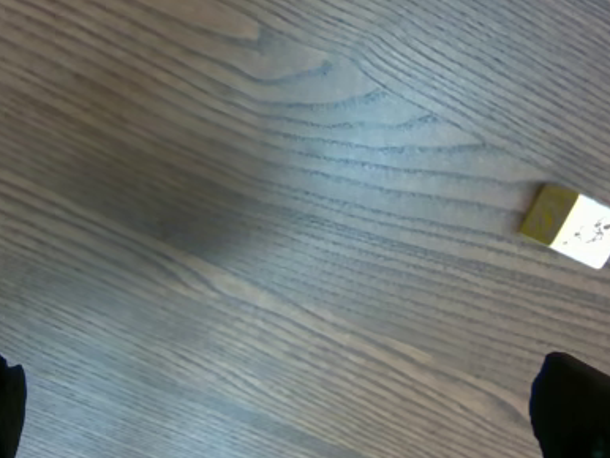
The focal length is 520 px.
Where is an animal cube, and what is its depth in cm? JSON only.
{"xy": [571, 223], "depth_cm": 25.1}
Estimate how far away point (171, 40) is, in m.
0.25
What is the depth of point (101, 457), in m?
0.29
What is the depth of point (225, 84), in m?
0.26
